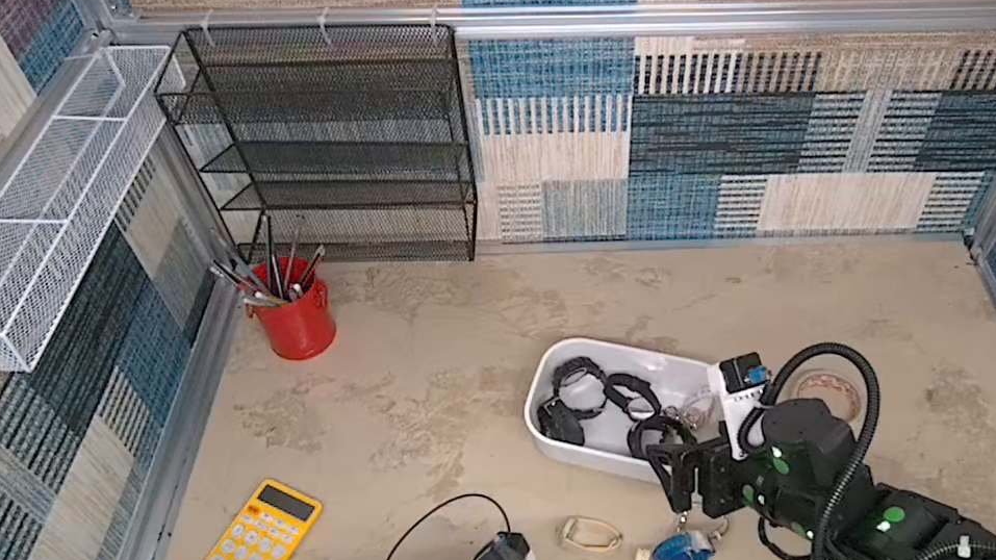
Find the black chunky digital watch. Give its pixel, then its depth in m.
(557, 422), 0.962 m
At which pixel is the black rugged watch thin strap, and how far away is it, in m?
(580, 384), 1.068 m
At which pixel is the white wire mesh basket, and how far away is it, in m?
(42, 228), 0.780 m
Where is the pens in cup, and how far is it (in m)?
(269, 284), 1.068 m
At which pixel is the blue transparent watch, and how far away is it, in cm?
(679, 556), 85.4 cm
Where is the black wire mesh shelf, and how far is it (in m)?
(337, 141), 1.121 m
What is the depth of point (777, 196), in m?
1.213
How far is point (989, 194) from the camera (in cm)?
120.4
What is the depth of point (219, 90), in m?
1.027
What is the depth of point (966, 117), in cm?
110.4
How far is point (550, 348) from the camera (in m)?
1.028
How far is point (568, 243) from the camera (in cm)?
126.3
